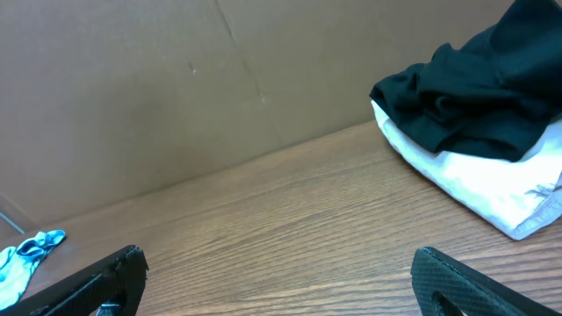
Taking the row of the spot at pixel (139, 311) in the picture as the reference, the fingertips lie above it.
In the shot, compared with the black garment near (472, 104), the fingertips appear lower.
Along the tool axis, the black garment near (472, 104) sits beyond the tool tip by 211 millimeters.
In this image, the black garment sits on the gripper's right.
